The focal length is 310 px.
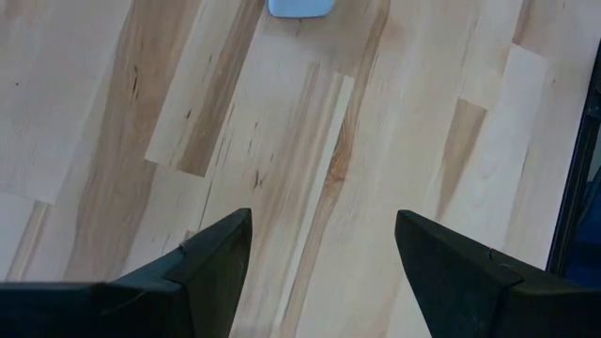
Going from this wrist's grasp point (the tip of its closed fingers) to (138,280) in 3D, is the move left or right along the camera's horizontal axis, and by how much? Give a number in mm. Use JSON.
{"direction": "left", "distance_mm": 42}

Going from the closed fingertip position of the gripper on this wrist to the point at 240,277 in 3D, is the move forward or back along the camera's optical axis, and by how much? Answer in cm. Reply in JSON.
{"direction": "back", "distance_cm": 1.8}

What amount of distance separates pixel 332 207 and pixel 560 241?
222mm

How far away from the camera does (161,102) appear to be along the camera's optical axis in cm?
21.7

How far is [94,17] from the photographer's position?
0.21 m

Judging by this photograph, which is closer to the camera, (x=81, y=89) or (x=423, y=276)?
(x=423, y=276)

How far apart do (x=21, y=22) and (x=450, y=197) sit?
1.123ft

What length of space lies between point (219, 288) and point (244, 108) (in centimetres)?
17.4

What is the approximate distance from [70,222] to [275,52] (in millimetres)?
188

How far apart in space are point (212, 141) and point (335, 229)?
0.379 ft

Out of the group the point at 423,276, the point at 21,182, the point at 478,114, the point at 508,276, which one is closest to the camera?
the point at 508,276

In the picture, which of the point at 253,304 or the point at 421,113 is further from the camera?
the point at 421,113

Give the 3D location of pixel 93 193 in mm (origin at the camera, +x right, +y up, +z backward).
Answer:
(-143, -15, -206)

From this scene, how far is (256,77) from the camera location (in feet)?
0.76

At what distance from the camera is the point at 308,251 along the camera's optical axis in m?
0.23

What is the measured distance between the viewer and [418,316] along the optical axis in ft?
0.82

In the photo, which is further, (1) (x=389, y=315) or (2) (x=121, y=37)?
(1) (x=389, y=315)

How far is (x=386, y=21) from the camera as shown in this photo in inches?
9.96

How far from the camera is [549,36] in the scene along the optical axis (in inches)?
11.19

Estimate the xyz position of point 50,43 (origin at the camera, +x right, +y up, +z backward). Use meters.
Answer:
(-0.171, 0.087, -0.204)

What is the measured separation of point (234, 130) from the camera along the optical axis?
0.23 metres

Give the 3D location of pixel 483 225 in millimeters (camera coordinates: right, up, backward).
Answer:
(159, -48, -265)

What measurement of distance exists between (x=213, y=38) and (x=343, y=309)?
0.757ft

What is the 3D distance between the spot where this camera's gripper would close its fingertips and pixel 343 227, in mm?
135

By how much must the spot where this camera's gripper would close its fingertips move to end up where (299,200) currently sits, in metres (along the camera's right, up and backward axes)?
(-0.013, -0.003, -0.125)

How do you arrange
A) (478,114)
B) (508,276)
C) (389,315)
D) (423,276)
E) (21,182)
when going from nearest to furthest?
(508,276)
(423,276)
(21,182)
(389,315)
(478,114)

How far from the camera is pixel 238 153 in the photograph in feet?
0.74
